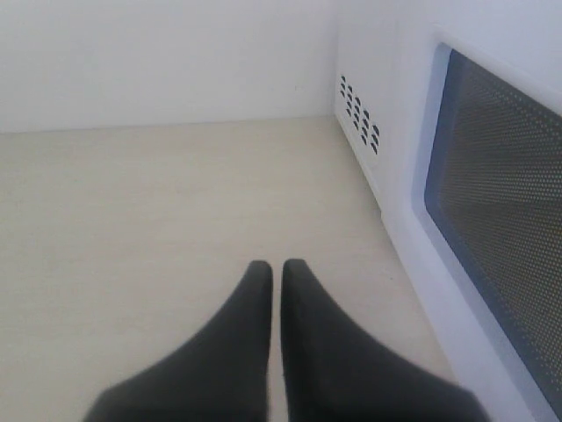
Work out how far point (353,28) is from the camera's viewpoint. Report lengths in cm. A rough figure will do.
About 50 centimeters.

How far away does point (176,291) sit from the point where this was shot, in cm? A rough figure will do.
About 37 centimeters.

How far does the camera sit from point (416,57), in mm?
About 308 millimeters.

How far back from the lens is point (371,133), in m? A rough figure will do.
About 0.44 meters.

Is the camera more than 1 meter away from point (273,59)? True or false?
False.

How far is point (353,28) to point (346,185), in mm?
About 180 millimeters.

